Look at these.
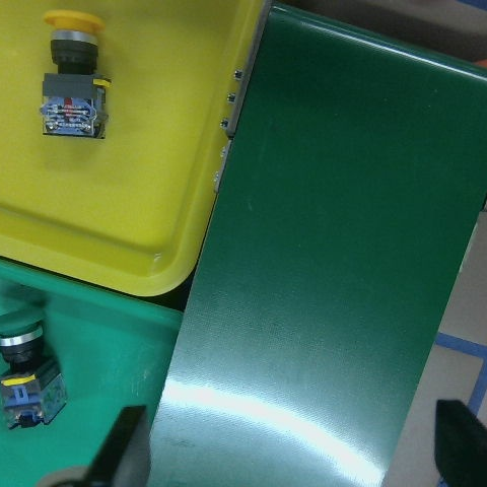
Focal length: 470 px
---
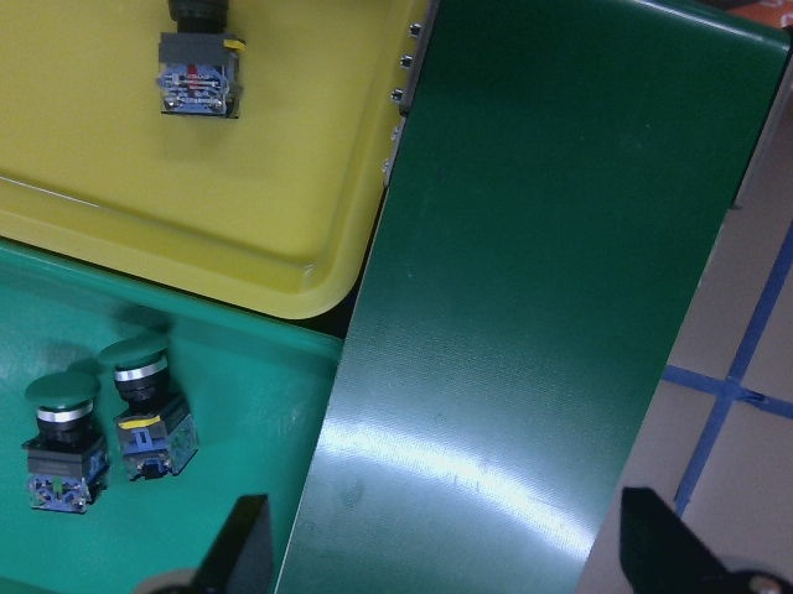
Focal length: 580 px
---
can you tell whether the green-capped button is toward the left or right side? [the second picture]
left
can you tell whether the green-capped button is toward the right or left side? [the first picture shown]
left
